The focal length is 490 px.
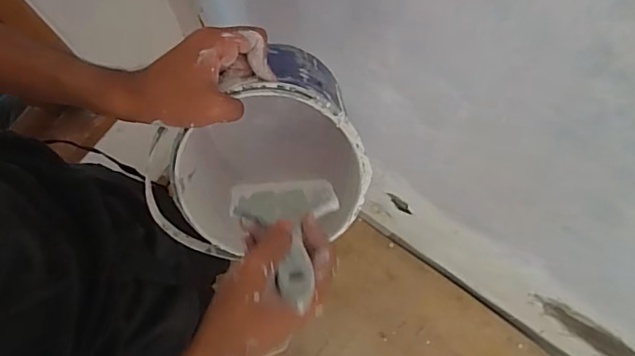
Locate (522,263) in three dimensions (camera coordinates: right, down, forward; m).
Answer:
(0.416, 0.175, 0.990)

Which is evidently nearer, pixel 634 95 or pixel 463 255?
pixel 634 95

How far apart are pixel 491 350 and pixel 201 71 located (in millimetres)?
1347

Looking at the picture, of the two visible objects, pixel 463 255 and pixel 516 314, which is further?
pixel 516 314

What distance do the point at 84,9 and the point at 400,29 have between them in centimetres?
54.9

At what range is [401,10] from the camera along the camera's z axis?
54.7 cm

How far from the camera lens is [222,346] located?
33.5 cm

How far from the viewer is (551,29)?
1.404ft

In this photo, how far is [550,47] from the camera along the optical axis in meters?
0.446

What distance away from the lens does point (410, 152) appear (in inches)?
34.12

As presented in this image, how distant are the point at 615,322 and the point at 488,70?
0.706 metres

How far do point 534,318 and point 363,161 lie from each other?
1058mm

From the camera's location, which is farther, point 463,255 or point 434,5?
point 463,255

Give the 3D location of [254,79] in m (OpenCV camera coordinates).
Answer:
(-0.056, -0.088, 0.433)

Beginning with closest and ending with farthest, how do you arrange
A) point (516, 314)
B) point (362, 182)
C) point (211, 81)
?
point (211, 81) < point (362, 182) < point (516, 314)

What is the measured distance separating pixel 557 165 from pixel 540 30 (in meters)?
0.225

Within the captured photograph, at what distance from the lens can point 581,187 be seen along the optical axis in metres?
0.611

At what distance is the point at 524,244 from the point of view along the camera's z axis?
0.909 m

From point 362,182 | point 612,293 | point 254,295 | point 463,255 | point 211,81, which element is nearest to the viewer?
point 254,295

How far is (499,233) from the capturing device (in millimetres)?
941

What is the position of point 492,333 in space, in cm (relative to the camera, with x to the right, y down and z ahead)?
(51.9, 46.1, 144.8)

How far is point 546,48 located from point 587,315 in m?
0.787

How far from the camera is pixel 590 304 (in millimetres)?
958
